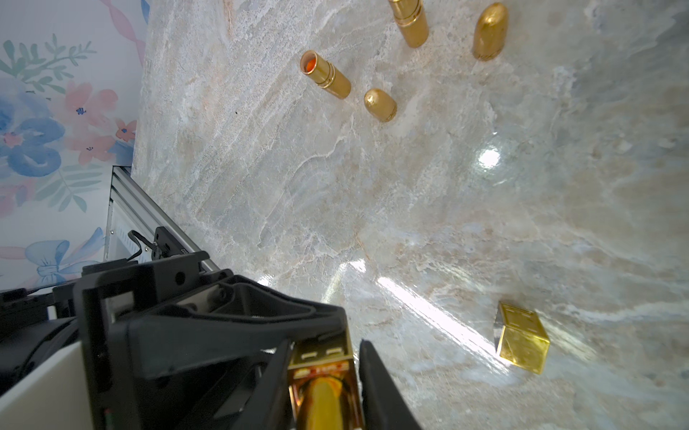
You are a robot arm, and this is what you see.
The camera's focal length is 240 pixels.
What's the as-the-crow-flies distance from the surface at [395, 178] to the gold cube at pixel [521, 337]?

0.136 metres

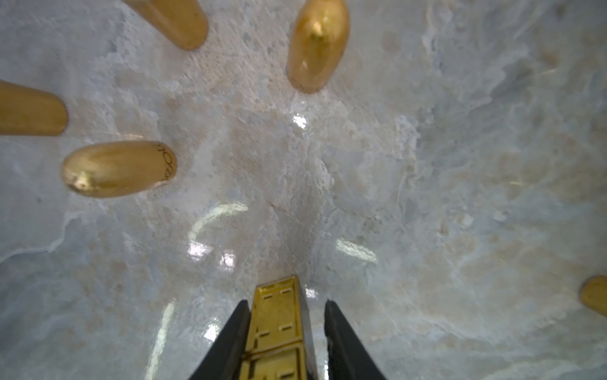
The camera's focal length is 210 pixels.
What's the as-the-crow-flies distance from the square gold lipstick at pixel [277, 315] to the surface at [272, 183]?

0.052 metres

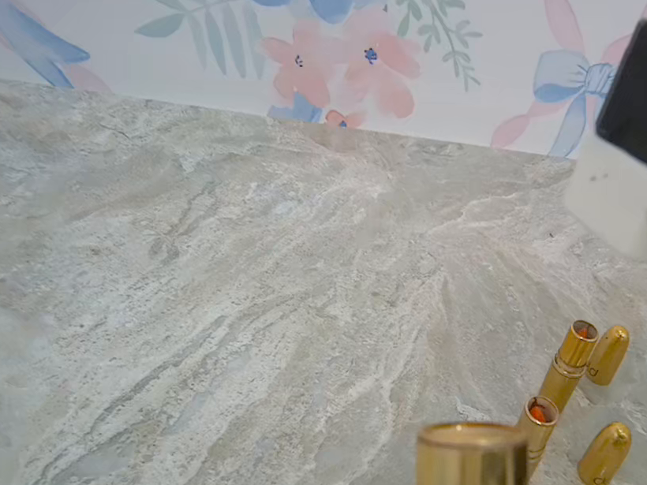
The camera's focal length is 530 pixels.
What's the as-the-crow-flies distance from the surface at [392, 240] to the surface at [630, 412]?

0.213 metres

